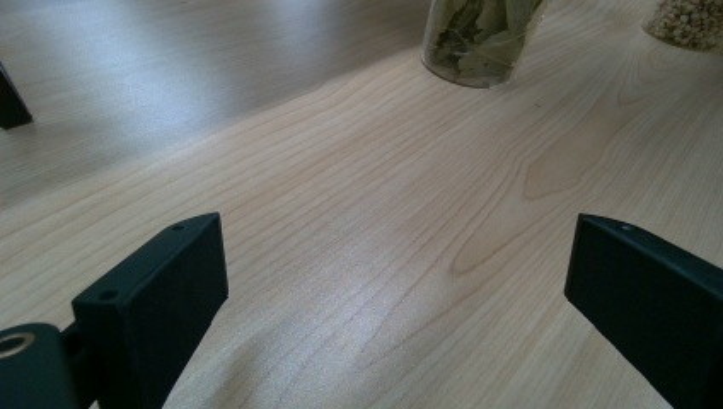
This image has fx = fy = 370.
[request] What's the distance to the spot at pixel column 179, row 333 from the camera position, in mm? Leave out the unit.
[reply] 73
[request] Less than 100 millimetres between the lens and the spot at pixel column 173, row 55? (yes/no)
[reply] No.
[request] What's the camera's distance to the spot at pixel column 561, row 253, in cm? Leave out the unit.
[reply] 17.5
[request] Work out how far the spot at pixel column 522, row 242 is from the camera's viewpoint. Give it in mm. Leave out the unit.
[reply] 176
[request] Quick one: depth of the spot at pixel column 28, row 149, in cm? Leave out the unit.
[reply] 18.7
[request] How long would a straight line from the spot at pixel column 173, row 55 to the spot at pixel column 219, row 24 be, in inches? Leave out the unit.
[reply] 2.4
